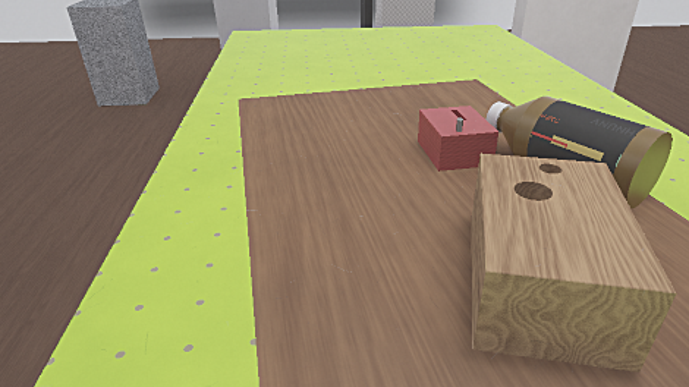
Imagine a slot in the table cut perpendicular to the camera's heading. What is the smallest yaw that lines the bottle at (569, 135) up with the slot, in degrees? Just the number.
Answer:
54
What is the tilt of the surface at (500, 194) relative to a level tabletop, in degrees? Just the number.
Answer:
0
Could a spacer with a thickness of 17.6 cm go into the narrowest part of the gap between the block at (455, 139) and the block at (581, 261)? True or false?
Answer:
False.
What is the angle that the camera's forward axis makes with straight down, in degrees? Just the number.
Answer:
59
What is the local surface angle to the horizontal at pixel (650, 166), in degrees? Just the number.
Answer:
90
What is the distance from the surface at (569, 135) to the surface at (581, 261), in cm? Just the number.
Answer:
19.2
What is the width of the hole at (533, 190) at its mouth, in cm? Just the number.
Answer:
2.5
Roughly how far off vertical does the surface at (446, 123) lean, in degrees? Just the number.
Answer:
90
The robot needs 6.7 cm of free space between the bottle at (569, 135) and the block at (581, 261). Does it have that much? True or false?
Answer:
False.
